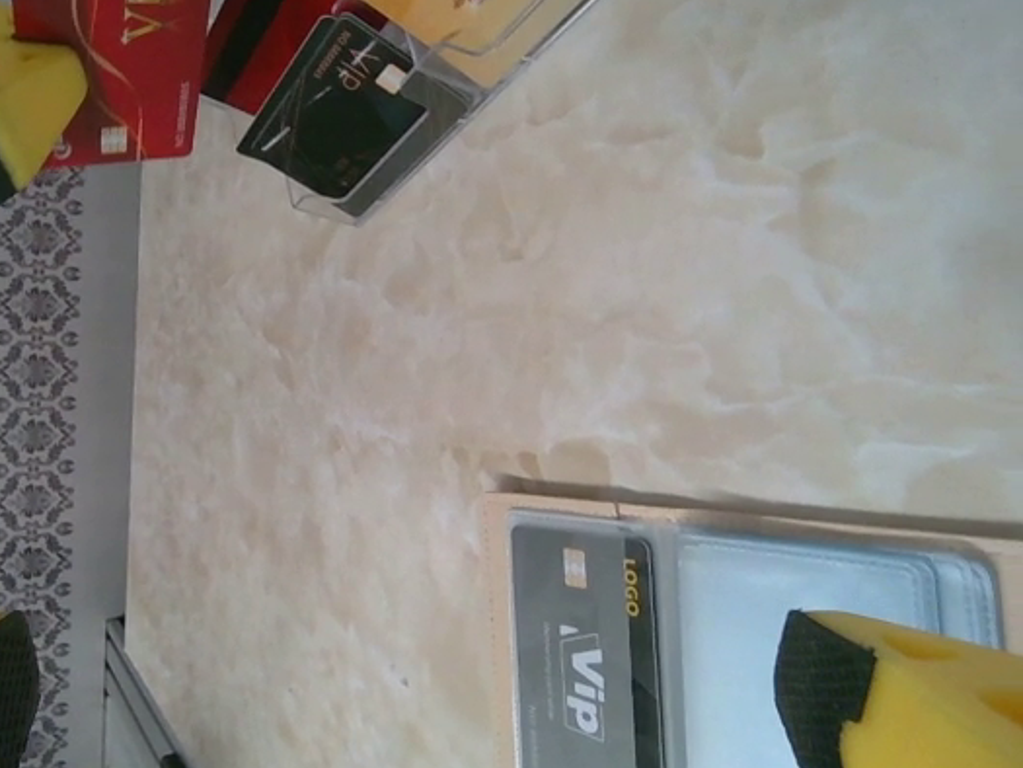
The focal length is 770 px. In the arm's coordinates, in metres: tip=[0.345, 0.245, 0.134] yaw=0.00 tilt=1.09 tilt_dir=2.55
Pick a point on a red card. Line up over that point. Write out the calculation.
Red card: at (102, 32)
Where the gripper would land: (884, 552)
Error right in the image ≈ -0.145 m
Error up in the image ≈ 0.137 m
Image right, in the arm's axes = (cos(yaw), sin(yaw)) = (cos(0.00), sin(0.00)) = (1.000, 0.000)
Image up, in the arm's axes = (-sin(yaw), cos(yaw)) = (0.000, 1.000)
Move = error right × image right + error up × image up = -0.145 × (1.000, 0.000) + 0.137 × (0.000, 1.000) = (-0.145, 0.137) m
Target = tip + move = (0.345, 0.245) + (-0.145, 0.137) = (0.200, 0.382) m
Distance to move = √((-0.145)² + 0.137²) = 0.199 m
Lined up to begin with (within 0.02 m)? 0.199 ≥ 0.02, so no
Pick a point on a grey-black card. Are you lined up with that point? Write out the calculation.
Grey-black card: at (583, 667)
Where the gripper would land: (884, 552)
Error right in the image ≈ -0.083 m
Error up in the image ≈ -0.046 m
Image right, in the arm's axes = (cos(yaw), sin(yaw)) = (cos(0.00), sin(0.00)) = (1.000, 0.000)
Image up, in the arm's axes = (-sin(yaw), cos(yaw)) = (0.000, 1.000)
Move = error right × image right + error up × image up = -0.083 × (1.000, 0.000) + (-0.046) × (0.000, 1.000) = (-0.083, -0.046) m
Target = tip + move = (0.345, 0.245) + (-0.083, -0.046) = (0.262, 0.199) m
Distance to move = √((-0.083)² + (-0.046)²) = 0.095 m
Lined up (within 0.02 m)? 0.095 ≥ 0.02, so no
